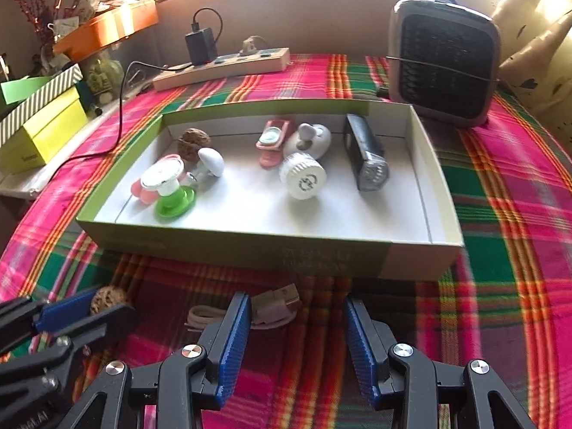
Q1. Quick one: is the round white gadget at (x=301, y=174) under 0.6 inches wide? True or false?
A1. False.

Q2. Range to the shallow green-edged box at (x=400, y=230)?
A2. 6 inches.

